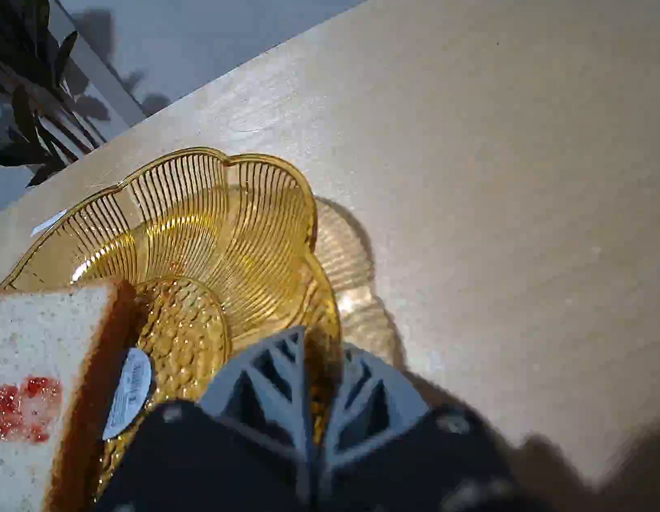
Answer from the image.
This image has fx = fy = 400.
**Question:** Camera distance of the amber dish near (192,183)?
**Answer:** 18.4 centimeters.

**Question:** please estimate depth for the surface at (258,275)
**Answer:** 15.1 centimeters.

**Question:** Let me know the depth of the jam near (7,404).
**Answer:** 12.7 centimeters.

